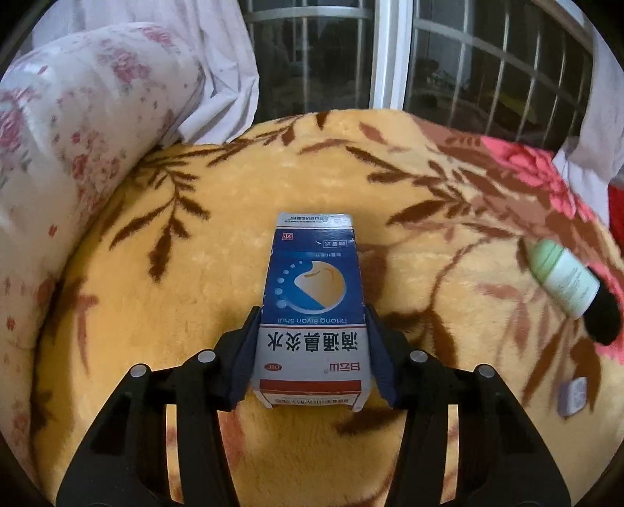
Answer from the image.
1. What is the Euclidean distance between the blanket at (195, 293) and the printed cardboard box at (312, 304)?
A. 126 mm B. 88 mm
B.
2. What is the Euclidean distance between point (180, 206) and point (431, 75)?
A. 301 mm B. 900 mm C. 174 mm D. 521 mm
D.
3. What is the Euclidean distance between point (201, 225) and point (125, 185)?
A. 95 mm B. 58 mm C. 154 mm
C.
4. What is the Euclidean distance between point (442, 340) and point (339, 387)?
A. 82 mm B. 166 mm C. 20 mm D. 41 mm
A.
